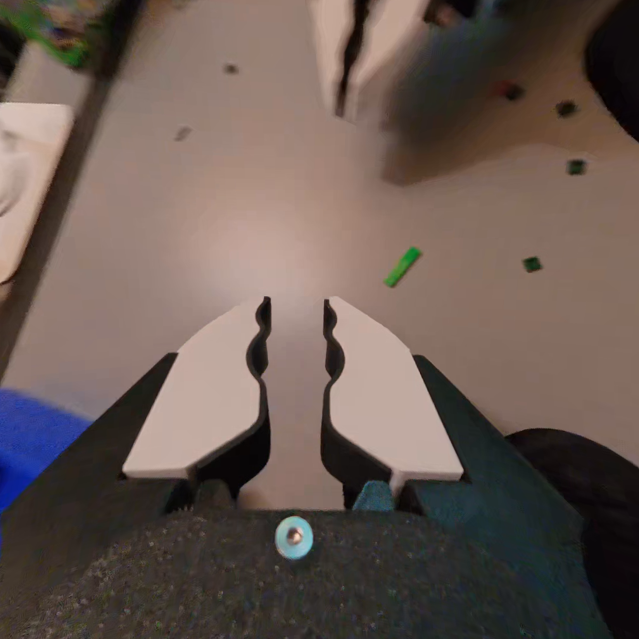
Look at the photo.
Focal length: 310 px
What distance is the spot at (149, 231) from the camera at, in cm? 29.6 cm
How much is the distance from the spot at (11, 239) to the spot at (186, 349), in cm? 41.6 cm
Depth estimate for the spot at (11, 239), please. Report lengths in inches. 13.4 in
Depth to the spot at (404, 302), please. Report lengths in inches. 8.9 in
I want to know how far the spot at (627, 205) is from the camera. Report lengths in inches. 8.0 in
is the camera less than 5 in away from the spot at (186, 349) Yes
